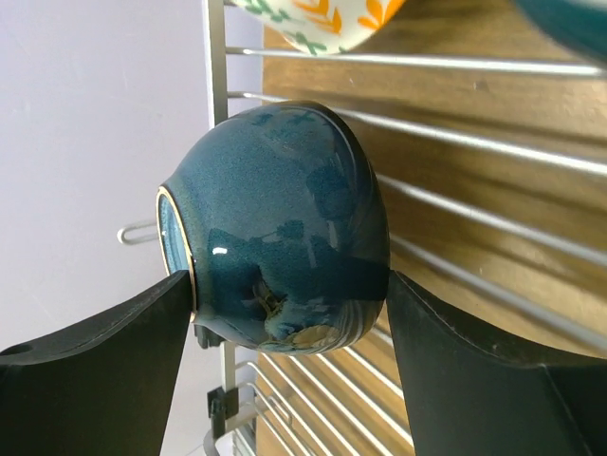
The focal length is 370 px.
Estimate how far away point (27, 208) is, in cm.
26.4
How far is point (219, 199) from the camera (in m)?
0.13
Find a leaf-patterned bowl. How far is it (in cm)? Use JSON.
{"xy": [317, 26], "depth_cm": 13.9}
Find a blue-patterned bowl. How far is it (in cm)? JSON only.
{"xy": [270, 211], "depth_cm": 12.6}
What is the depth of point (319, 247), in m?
0.13
